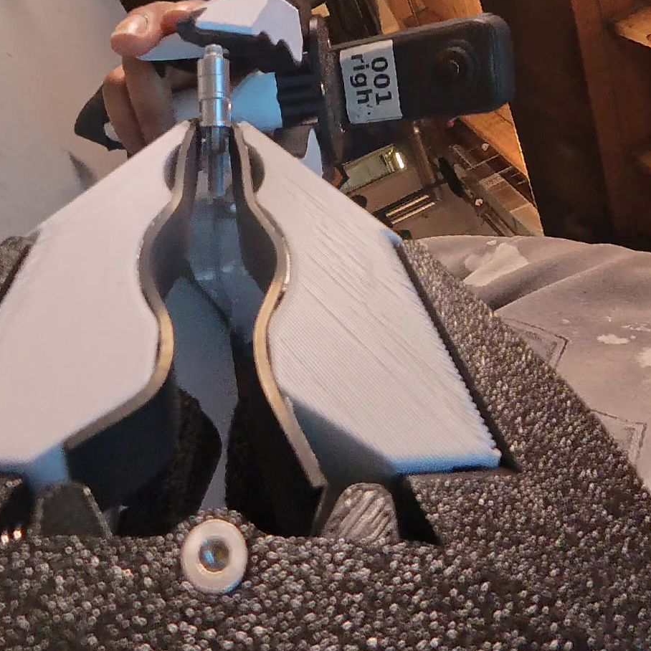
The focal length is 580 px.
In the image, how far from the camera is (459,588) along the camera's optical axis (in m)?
0.060

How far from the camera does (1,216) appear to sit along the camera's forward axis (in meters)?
0.201

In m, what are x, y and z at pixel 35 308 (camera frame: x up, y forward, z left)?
(0.003, 0.078, 0.042)

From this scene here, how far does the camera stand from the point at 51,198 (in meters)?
0.245

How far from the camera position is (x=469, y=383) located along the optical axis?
81 mm

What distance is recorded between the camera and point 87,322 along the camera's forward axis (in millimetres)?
78

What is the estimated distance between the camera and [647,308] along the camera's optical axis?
0.408 m

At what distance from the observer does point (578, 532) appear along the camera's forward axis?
0.070m

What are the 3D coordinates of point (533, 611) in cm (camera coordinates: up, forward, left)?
(-2.2, 6.0, -1.6)

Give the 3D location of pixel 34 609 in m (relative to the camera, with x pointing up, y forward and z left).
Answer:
(-0.023, 0.052, 0.025)

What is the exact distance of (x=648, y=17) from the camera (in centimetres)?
402.8

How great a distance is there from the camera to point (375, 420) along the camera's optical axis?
75 mm
